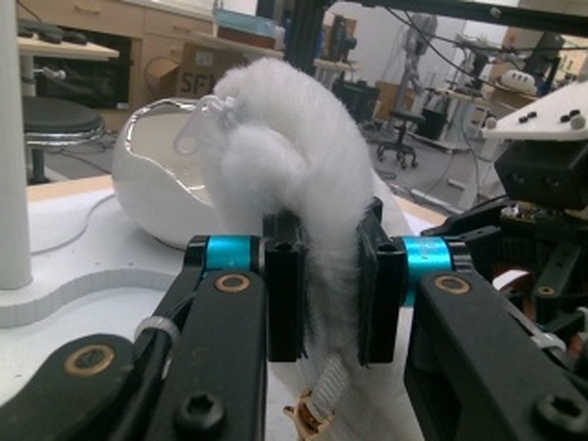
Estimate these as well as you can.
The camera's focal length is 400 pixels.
depth of pixel (219, 24) 2454 millimetres
does pixel (353, 333) sit further than 60 millimetres away from the lens
True or false? True
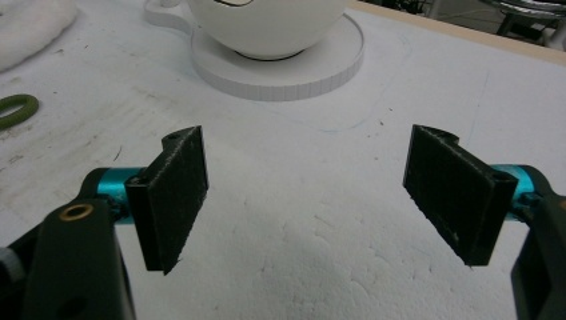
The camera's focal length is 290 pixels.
depth of pixel (441, 112) 224 millimetres
does pixel (135, 166) sit further than 110 millimetres away from the lens
True or false? True
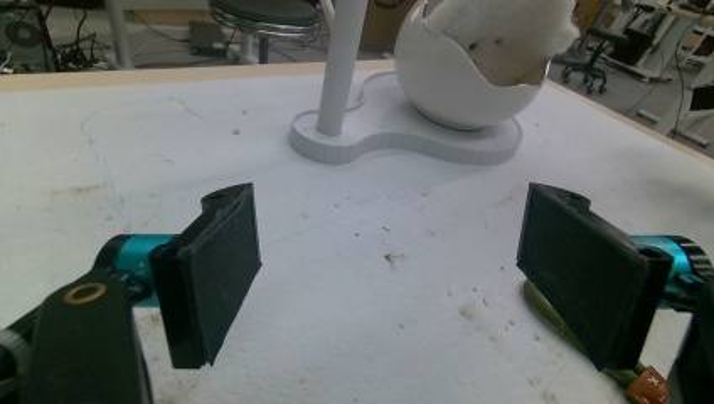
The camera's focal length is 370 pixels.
depth of pixel (263, 300) 174 millimetres
does pixel (654, 103) sit further than 5300 millimetres away from the lens
True or false? False
